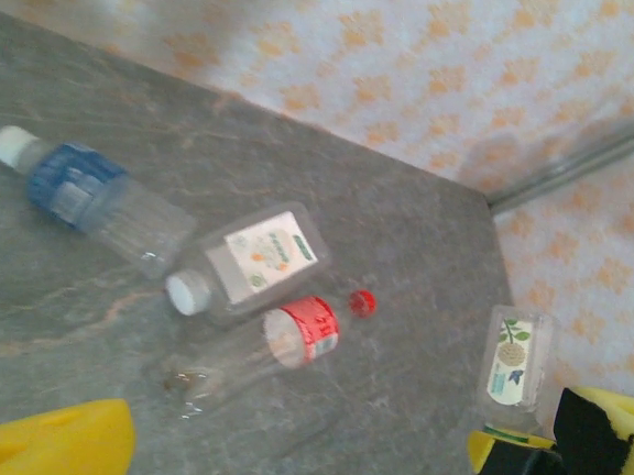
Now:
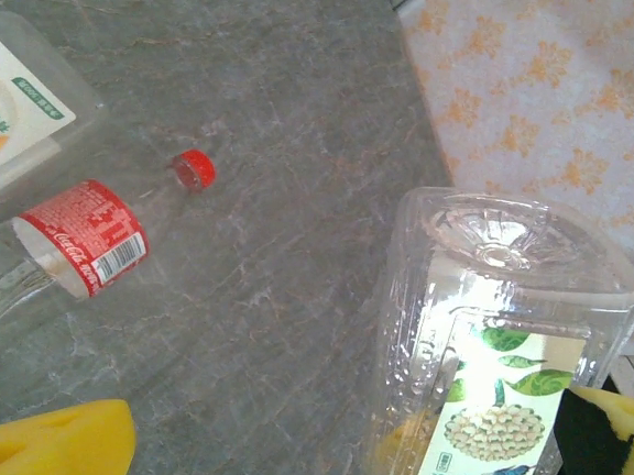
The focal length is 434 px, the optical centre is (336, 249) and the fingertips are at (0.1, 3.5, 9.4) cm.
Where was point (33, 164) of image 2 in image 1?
[292, 281]
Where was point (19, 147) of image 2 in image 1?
[290, 271]
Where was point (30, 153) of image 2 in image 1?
[293, 275]
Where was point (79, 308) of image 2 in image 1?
[281, 375]
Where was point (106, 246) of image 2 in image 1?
[320, 336]
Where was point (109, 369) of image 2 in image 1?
[288, 422]
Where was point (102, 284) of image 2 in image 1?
[309, 360]
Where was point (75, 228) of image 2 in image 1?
[309, 321]
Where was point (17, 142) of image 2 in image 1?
[290, 268]
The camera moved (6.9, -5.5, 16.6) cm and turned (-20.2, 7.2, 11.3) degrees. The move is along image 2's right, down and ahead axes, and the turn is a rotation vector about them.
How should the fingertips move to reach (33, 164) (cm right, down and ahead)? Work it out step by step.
In image 1: (292, 281)
Lens distortion: small
Corrected for the turn = (292, 281) rotated by (20.2, -7.2, -11.3) degrees = (225, 139)
Shift in x = 225 - 33 = 192 px
Pixels from centre = 225 - 336 = -111 px
Depth = (focal length · move right - pixels from centre · move ahead) / shift = (434 · 6.9 - (-111) · 16.6) / 192 = (2994.6 - (-1842.6)) / 192 = 4837.2 / 192 = 25.2 cm
Right of the camera ≈ -17.8 cm
Down from the camera ≈ -5.0 cm
Offset = (right, down, depth) - fingertips = (-17.8, -5.0, 25.2) - (0.1, 3.5, 9.4) = (-17.9, -8.5, 15.8) cm
Would closing now pinch that exact spot? no
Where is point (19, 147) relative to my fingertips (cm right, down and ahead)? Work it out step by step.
In image 1: (290, 271)
Lens distortion: small
Corrected for the turn = (290, 271) rotated by (20.2, -7.2, -11.3) degrees = (220, 129)
Shift in x = 220 - 19 = 201 px
Pixels from centre = 220 - 336 = -116 px
Depth = (focal length · move right - pixels from centre · move ahead) / shift = (434 · 6.9 - (-116) · 16.6) / 201 = (2994.6 - (-1925.6)) / 201 = 4920.2 / 201 = 24.5 cm
Right of the camera ≈ -18.2 cm
Down from the camera ≈ -5.8 cm
Offset = (right, down, depth) - fingertips = (-18.2, -5.8, 24.5) - (0.1, 3.5, 9.4) = (-18.3, -9.3, 15.1) cm
Would closing now pinch that exact spot? no
